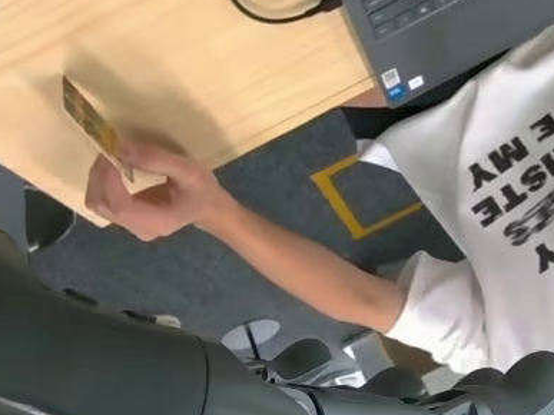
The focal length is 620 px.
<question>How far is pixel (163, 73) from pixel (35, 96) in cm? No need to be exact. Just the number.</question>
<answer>10</answer>
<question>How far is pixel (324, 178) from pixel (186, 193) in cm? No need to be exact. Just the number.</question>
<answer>154</answer>
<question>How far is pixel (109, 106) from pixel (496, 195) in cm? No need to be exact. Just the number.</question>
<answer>46</answer>
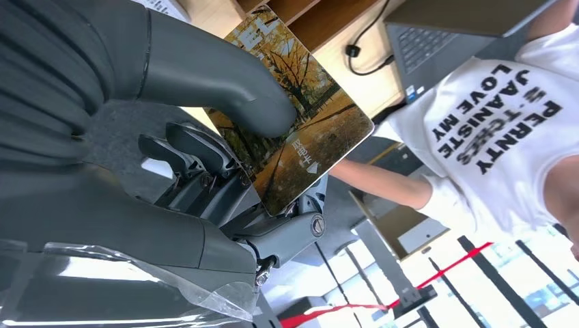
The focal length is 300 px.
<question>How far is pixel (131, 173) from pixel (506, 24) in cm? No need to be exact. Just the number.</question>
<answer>156</answer>
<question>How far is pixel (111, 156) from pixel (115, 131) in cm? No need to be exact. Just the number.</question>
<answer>15</answer>
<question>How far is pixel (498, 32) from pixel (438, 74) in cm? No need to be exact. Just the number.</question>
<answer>40</answer>
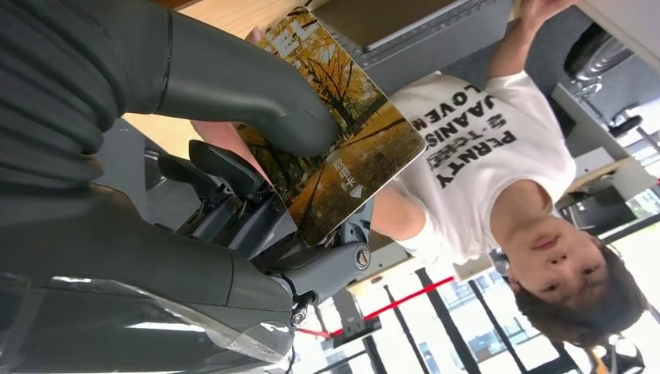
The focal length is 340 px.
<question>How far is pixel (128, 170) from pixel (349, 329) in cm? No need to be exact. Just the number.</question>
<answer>260</answer>
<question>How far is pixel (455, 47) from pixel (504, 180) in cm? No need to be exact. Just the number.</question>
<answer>28</answer>
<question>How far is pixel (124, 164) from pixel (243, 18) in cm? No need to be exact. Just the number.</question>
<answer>98</answer>
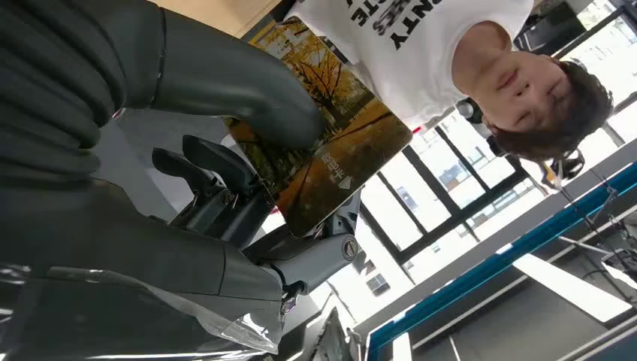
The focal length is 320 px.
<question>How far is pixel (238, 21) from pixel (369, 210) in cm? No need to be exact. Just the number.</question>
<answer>533</answer>
